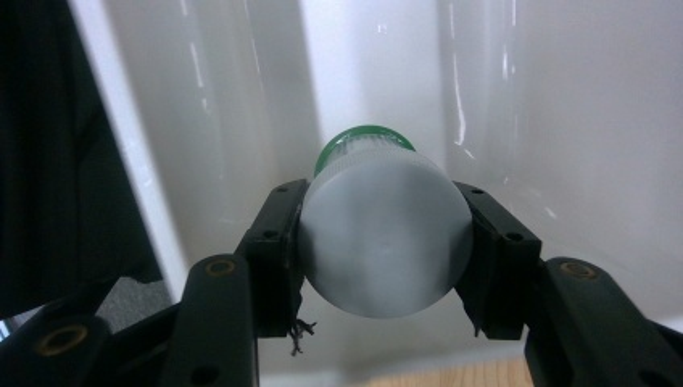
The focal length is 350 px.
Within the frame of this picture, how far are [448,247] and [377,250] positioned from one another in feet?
0.056

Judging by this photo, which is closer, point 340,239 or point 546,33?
point 340,239

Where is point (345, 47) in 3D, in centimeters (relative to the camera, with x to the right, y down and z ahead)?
(0.3, -8.5, 20.4)

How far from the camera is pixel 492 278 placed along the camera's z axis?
0.247 feet

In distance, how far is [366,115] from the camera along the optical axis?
0.216m

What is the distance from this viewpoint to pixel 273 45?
20.2 cm

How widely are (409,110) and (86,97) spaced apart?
0.223m

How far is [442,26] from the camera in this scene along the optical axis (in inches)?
7.96

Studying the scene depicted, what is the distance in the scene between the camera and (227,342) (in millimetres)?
53

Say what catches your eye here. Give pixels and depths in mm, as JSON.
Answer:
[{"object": "white jar", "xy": [385, 242], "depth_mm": 83}]

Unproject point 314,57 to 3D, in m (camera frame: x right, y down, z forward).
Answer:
(-0.015, -0.080, 0.205)

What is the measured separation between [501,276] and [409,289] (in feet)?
0.071

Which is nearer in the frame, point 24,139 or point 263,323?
point 263,323

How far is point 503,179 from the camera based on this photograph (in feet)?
0.767

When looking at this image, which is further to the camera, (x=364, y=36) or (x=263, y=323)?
(x=364, y=36)

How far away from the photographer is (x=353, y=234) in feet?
0.271

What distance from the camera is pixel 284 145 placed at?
221 mm
